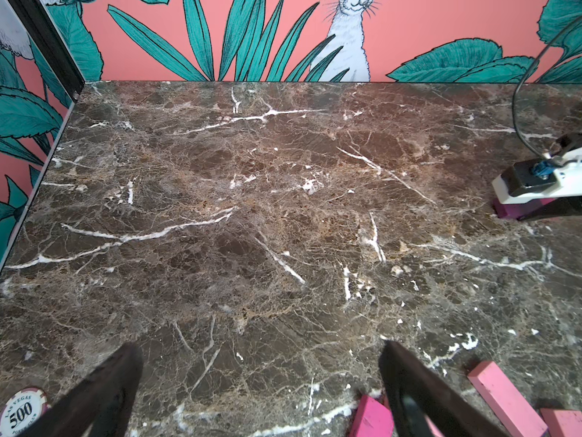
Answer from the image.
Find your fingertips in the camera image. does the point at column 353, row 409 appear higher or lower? Lower
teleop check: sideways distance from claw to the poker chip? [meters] Left by 0.223 metres
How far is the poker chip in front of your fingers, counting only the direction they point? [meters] About 0.071 metres
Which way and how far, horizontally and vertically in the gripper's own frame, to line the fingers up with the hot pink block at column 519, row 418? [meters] Right by 0.255 metres; down by 0.188 metres
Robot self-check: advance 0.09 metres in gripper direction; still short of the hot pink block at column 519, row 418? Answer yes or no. No
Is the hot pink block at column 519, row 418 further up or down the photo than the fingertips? Down
